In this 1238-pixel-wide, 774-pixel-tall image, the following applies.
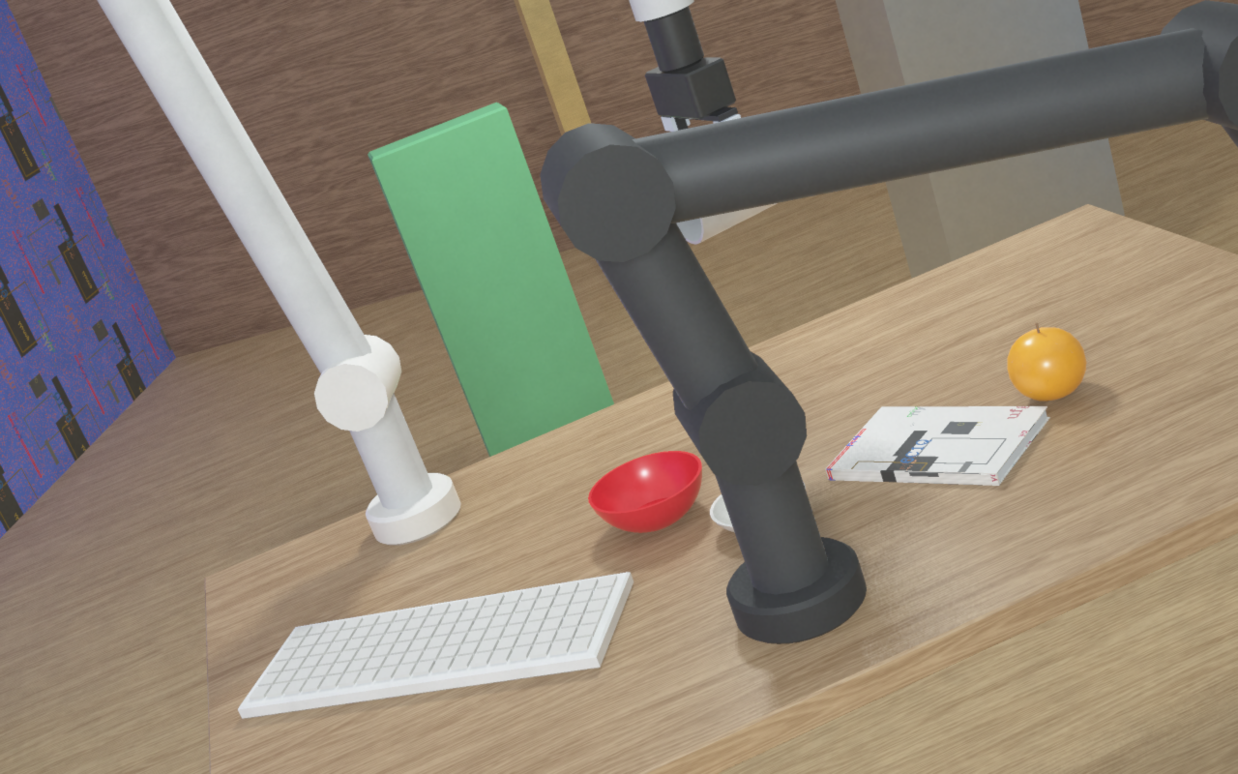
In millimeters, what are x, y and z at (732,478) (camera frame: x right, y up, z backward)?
(87, -70, -1190)

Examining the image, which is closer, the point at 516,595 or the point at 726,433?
the point at 726,433

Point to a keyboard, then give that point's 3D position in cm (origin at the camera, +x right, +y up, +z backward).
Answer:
(443, 646), at (-15.8, -23.3, -139.7)

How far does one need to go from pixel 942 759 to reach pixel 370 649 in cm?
89.2

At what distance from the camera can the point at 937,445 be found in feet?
4.730

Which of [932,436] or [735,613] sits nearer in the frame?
[735,613]

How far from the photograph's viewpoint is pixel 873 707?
2.146 meters

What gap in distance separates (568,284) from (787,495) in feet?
4.763

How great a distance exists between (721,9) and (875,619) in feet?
10.746

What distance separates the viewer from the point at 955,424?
57.82 inches

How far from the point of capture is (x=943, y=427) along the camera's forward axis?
4.826ft

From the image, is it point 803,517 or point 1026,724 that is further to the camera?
point 1026,724

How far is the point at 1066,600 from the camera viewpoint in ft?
3.971

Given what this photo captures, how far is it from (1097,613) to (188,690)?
64.38 inches

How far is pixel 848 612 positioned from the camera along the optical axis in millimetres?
1245

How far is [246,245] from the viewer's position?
156.0 cm

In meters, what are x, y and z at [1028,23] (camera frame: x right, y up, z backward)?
(0.747, 0.662, -2.835)

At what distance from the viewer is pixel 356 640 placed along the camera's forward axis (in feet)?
4.786
